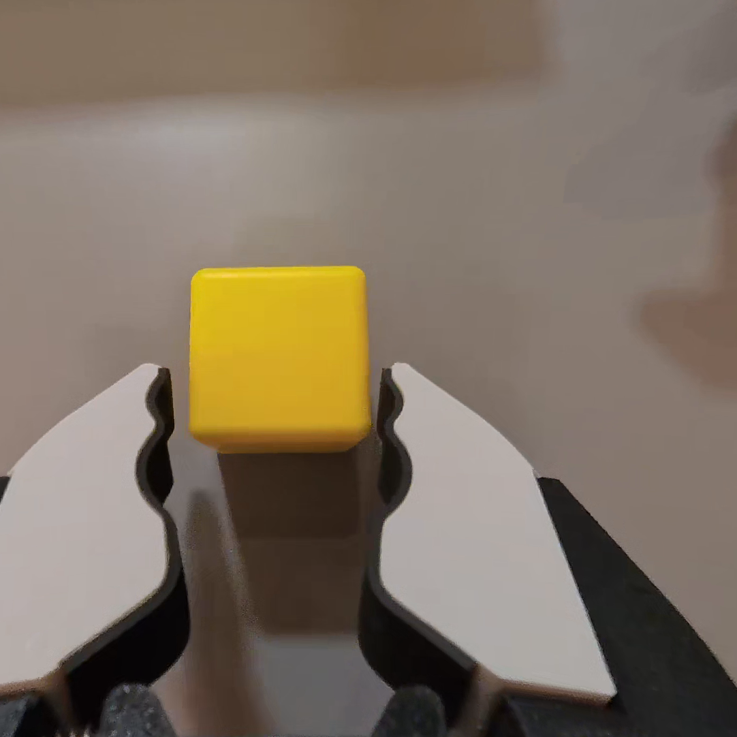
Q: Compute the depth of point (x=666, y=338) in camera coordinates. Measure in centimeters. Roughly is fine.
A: Around 18 cm
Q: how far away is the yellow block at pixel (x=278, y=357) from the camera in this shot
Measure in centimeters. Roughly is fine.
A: Around 12 cm
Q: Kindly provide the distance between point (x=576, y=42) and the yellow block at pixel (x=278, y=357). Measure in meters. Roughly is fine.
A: Around 0.16 m
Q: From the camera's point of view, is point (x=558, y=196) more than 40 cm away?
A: No
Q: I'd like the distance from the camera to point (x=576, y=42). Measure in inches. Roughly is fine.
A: Around 8 in
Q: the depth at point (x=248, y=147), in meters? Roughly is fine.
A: Around 0.18 m
